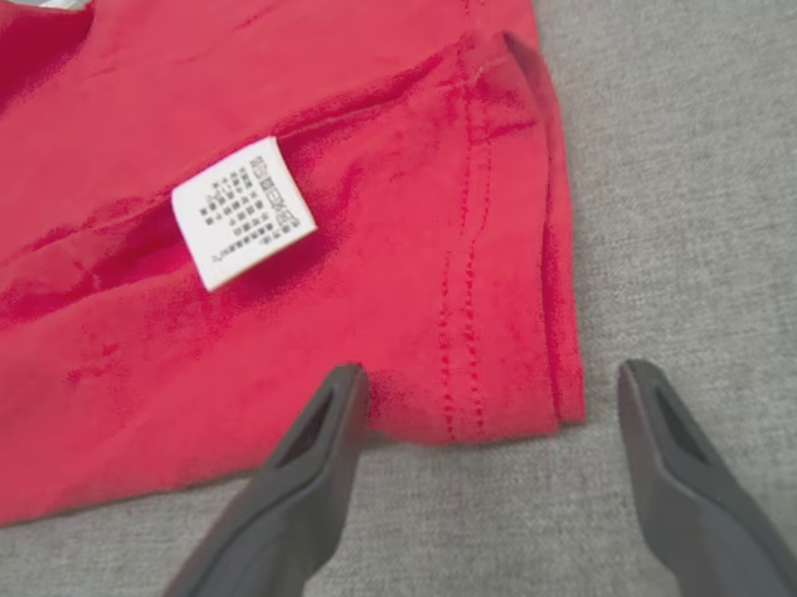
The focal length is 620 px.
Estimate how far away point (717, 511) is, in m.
0.074
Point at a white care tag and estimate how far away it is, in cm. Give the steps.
Location: (243, 212)
Opposite edges: (186, 241), (295, 183)
Size in the image = √((295 − 186)² + (241 − 183)²) = 123 px
Physical size ≈ 2.5 cm
Depth = focal length × physical size / size in the image = 620 × 2.5 / 123 = 12.6 cm
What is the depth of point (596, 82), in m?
0.140
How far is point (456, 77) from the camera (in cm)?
14.2
